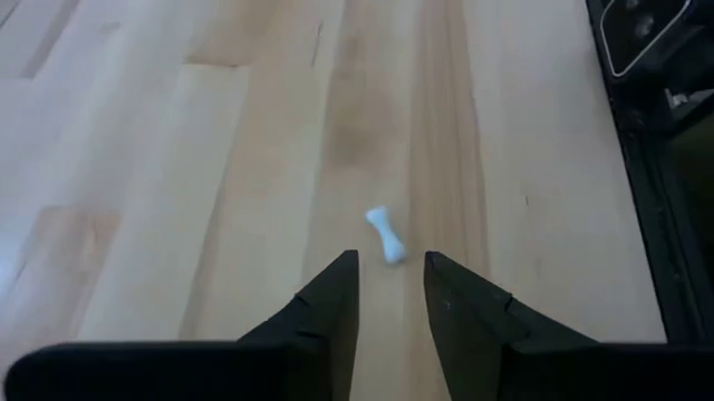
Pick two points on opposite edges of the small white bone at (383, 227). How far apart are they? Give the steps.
Physical size ≈ 2.6 cm
Edges: (374, 208), (399, 260)
Size in pixels = √((399 − 374)² + (260 − 208)²) = 58 px
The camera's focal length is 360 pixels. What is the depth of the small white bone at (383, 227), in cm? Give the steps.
Distance = focal length × physical size / size in pixels = 360 × 2.6 / 58 = 16.1 cm
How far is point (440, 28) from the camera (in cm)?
20.5
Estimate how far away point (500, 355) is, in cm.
6.2
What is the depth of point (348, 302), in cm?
7.9
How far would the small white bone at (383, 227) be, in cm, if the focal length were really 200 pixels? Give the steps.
Distance = focal length × physical size / size in pixels = 200 × 2.6 / 58 = 9.0 cm
